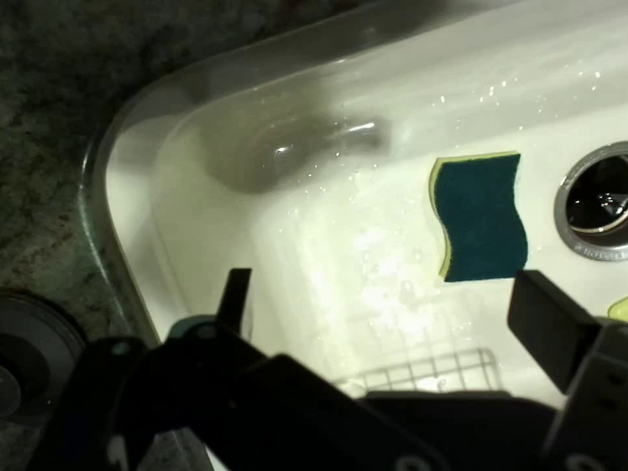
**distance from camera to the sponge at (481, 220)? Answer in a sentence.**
The sponge at (481, 220) lies at roughly 455 mm from the camera.

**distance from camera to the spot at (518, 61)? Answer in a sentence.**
The spot at (518, 61) lies at roughly 405 mm from the camera.

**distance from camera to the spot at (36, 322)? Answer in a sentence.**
The spot at (36, 322) lies at roughly 249 mm from the camera.

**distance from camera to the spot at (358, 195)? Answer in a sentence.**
The spot at (358, 195) lies at roughly 450 mm from the camera.

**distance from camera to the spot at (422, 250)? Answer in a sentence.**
The spot at (422, 250) lies at roughly 468 mm from the camera.

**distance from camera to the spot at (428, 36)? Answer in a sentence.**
The spot at (428, 36) lies at roughly 384 mm from the camera.

